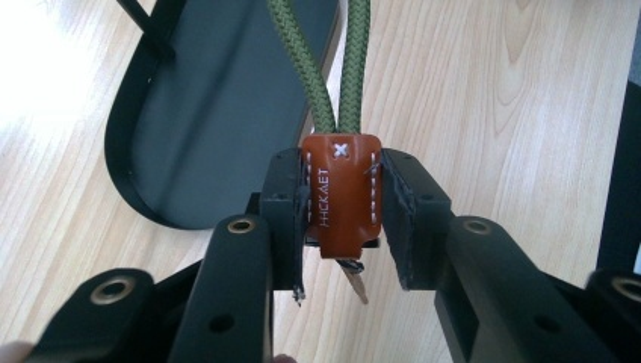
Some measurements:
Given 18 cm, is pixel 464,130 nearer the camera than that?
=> No.
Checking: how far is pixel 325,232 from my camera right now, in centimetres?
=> I'd estimate 10.5 cm.
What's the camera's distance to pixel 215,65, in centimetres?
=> That's 30.5 cm.
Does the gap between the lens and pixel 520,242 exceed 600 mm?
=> No.
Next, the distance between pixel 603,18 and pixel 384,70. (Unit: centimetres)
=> Roughly 21.2 cm in a straight line.
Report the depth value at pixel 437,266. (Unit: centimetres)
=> 8.3 cm.
